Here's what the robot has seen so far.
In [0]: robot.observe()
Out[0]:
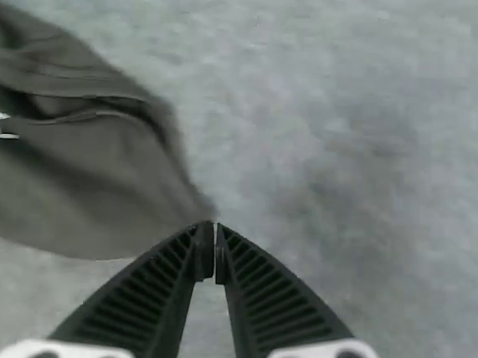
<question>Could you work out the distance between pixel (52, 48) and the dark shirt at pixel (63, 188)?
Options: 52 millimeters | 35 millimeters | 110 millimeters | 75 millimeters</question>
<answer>75 millimeters</answer>
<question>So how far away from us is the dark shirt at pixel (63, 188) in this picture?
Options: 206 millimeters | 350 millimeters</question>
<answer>206 millimeters</answer>
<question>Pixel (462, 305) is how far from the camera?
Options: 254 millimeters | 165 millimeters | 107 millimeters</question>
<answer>254 millimeters</answer>
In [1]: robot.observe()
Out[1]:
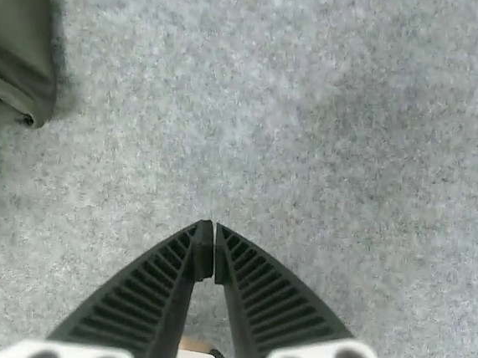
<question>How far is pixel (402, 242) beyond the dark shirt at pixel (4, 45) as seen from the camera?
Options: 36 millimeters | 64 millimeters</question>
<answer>36 millimeters</answer>
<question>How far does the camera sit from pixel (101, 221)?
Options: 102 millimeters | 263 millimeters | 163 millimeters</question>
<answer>263 millimeters</answer>
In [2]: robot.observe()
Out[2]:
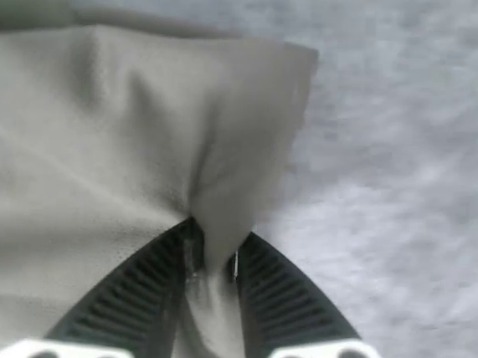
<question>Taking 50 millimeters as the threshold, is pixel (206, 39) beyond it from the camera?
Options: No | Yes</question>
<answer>Yes</answer>
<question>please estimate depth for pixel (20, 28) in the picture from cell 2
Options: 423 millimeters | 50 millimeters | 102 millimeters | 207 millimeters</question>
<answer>102 millimeters</answer>
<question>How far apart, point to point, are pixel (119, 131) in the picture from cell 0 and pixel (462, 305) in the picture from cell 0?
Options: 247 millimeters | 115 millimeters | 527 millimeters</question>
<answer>247 millimeters</answer>
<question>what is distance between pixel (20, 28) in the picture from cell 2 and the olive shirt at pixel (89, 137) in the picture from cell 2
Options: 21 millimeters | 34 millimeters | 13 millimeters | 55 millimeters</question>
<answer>34 millimeters</answer>
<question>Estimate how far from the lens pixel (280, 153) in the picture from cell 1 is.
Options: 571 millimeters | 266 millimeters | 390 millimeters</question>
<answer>266 millimeters</answer>
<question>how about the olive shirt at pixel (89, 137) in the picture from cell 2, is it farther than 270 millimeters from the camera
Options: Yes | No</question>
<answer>No</answer>
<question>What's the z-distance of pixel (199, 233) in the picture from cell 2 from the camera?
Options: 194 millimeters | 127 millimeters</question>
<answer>127 millimeters</answer>
